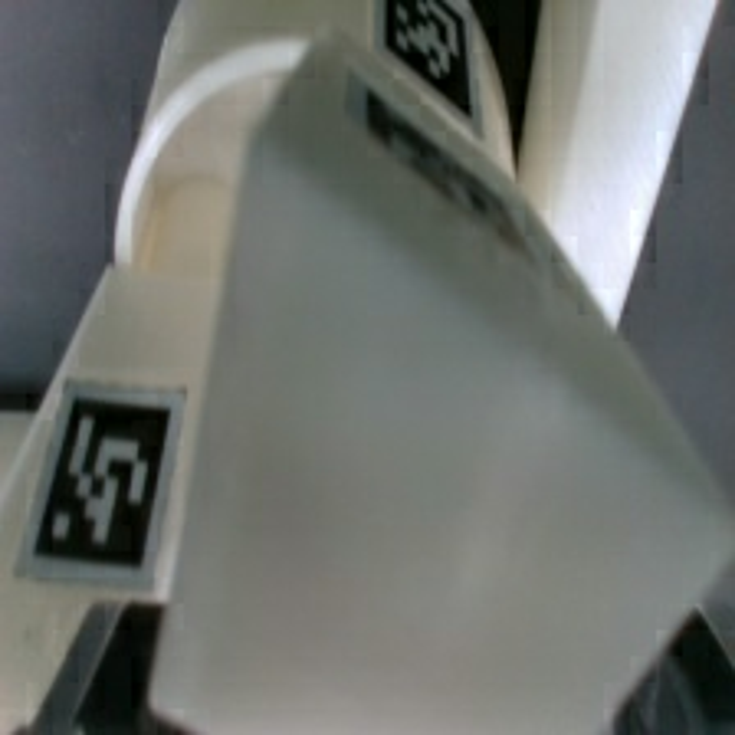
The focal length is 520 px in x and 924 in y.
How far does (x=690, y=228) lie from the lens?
155 mm

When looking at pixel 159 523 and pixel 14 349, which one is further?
pixel 14 349

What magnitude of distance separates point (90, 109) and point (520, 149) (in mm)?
115

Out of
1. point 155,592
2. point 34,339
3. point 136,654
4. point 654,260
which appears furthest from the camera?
point 34,339

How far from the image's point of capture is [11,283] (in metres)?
0.169

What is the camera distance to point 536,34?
12.6 cm

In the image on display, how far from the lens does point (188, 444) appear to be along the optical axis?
0.108 m

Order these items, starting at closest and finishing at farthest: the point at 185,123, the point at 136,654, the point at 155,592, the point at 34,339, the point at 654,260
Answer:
the point at 136,654, the point at 155,592, the point at 185,123, the point at 654,260, the point at 34,339

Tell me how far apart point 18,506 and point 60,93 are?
0.068 meters

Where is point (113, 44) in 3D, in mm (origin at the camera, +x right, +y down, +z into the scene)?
(-65, -45, 131)

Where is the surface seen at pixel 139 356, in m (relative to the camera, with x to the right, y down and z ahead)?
(-0.051, -0.001, 0.114)

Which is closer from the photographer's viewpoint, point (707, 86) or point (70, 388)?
point (70, 388)

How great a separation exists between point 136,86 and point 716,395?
0.660ft

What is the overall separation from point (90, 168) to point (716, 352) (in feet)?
0.670

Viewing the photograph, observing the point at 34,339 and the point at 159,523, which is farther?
the point at 34,339

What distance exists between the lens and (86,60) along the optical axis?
0.437 ft

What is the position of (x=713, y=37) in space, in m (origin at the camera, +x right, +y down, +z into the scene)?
(0.085, -0.045, 0.128)

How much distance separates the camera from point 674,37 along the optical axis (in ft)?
0.309

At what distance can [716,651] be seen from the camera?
0.071m

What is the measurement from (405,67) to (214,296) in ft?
0.176

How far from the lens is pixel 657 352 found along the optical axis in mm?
180

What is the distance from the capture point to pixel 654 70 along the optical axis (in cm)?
9.7
